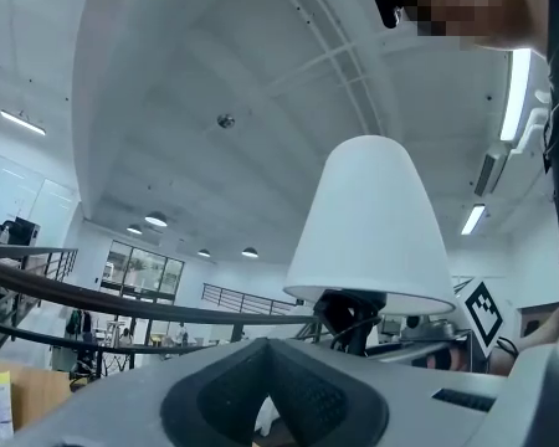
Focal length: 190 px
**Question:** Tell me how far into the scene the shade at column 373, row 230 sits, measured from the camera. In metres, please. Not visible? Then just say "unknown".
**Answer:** ~0.13 metres

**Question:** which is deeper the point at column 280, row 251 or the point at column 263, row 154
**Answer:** the point at column 280, row 251

